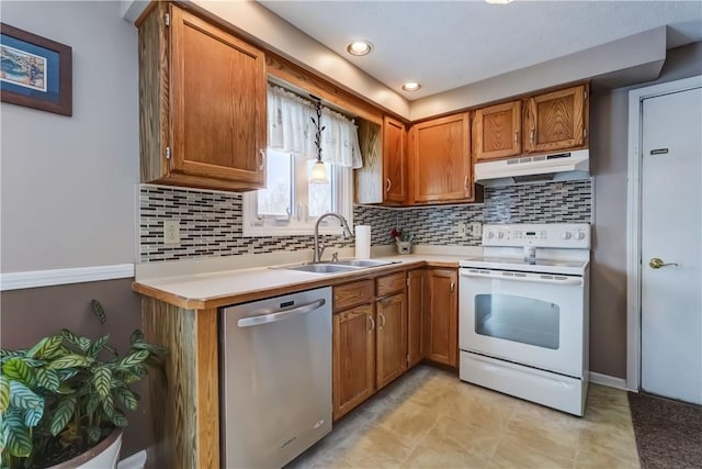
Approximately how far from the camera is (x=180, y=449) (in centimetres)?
133

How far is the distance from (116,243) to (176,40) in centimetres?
96

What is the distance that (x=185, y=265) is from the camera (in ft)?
5.73

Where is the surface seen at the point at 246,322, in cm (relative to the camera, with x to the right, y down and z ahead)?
(-43, 36, 132)

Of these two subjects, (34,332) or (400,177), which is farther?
(400,177)

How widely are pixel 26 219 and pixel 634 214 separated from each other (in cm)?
342

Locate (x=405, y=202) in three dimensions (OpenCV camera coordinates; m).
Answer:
(0.50, -0.30, 3.01)

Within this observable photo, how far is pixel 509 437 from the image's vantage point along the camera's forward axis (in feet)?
5.90

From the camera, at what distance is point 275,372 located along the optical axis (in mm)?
1455

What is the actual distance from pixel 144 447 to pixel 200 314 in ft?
3.06

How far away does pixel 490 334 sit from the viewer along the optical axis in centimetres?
231

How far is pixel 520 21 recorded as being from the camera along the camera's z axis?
1.82 meters

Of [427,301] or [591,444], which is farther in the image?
[427,301]

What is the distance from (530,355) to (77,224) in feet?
8.60

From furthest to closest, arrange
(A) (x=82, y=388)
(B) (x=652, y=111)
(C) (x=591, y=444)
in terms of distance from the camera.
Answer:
(B) (x=652, y=111)
(C) (x=591, y=444)
(A) (x=82, y=388)

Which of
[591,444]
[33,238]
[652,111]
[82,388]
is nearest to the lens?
[82,388]

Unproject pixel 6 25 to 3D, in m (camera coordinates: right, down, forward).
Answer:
(-1.32, -0.80, 1.24)

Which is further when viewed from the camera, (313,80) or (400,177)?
(400,177)

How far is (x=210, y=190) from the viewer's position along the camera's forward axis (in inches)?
72.9

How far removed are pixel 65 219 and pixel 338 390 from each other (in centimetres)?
155

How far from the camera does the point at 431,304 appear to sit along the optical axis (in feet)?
8.65

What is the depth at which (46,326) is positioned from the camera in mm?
1334

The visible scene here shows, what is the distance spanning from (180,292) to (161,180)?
1.90 feet
